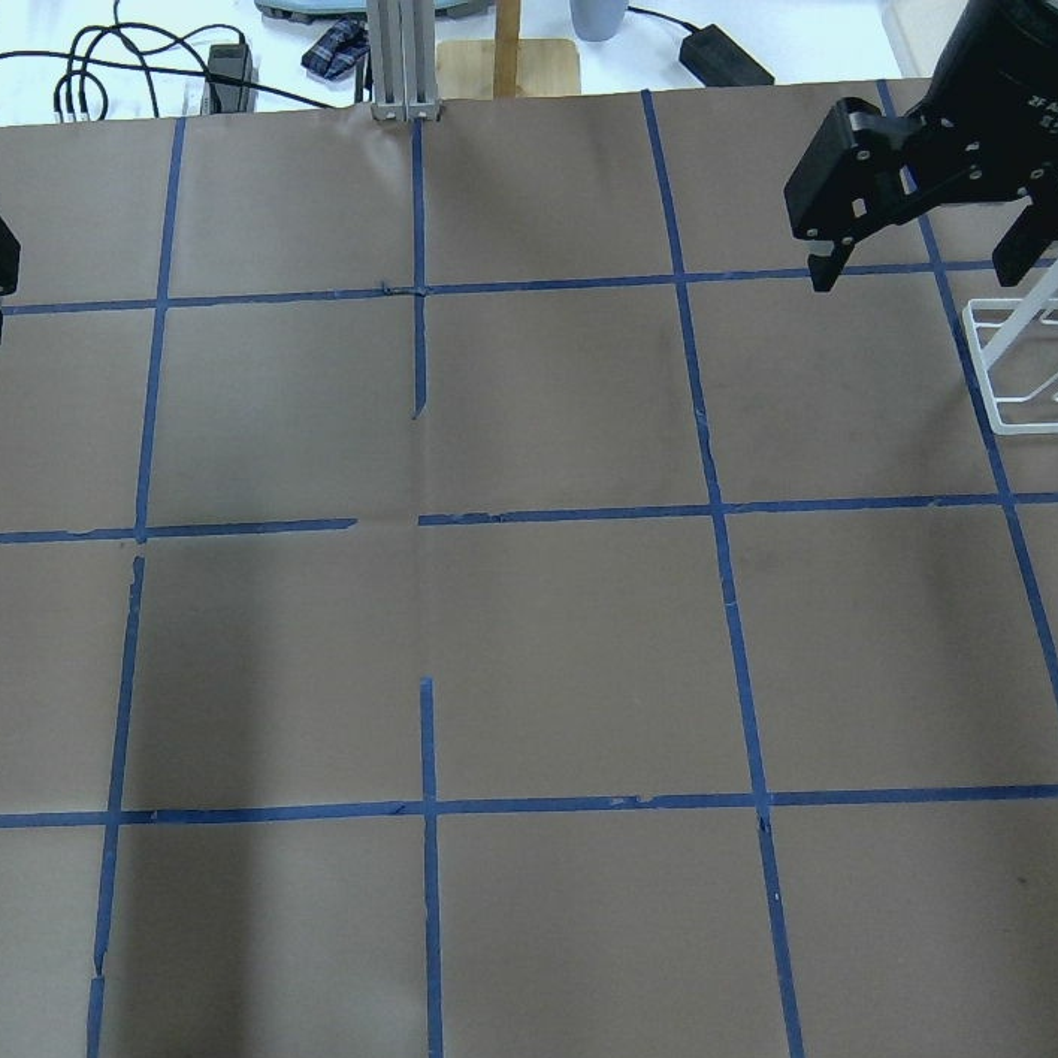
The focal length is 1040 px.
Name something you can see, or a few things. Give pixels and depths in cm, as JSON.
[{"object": "wooden mug tree stand", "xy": [507, 65], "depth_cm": 113.7}, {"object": "blue cup on desk", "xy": [595, 20], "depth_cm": 118.1}]
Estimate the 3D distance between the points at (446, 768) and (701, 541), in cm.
28.3
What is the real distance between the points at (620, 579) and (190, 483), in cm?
37.5
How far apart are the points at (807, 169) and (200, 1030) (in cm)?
65.7
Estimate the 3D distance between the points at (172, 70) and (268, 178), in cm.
28.5
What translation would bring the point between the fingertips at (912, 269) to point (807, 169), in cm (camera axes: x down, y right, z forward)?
-3.1, -7.3, -5.4
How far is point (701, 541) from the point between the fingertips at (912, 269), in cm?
36.9
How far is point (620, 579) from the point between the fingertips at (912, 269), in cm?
37.8
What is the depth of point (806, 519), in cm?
86.5
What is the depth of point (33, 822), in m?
0.798
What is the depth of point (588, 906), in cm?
74.8
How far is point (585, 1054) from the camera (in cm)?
70.9
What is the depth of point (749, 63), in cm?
114.7
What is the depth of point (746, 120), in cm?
104.4
